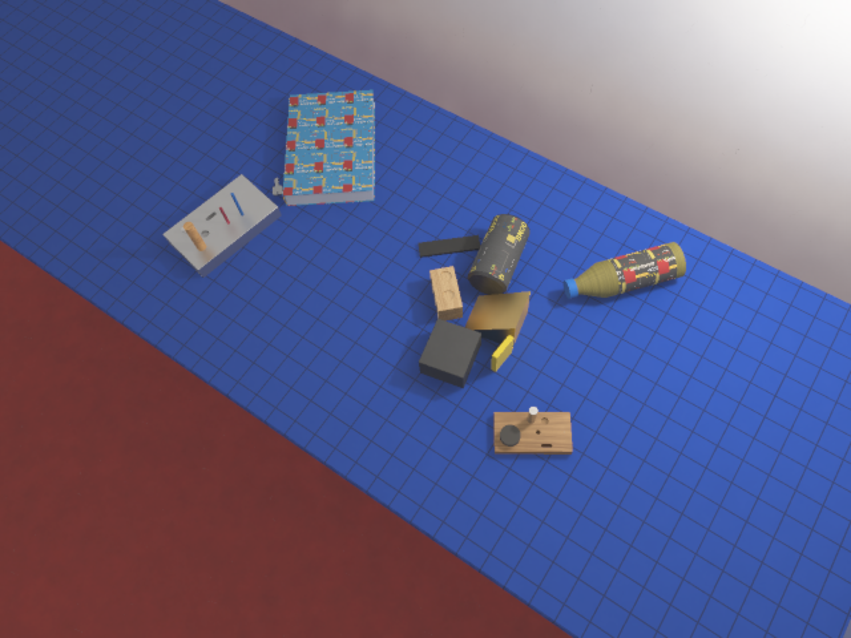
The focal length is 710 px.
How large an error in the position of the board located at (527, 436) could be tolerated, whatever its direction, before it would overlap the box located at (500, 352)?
Approximately 68 mm
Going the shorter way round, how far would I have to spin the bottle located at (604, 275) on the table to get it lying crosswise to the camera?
Approximately 15°
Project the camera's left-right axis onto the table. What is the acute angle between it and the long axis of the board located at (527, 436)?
Approximately 1°
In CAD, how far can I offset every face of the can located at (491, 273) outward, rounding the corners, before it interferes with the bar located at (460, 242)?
Approximately 14 mm
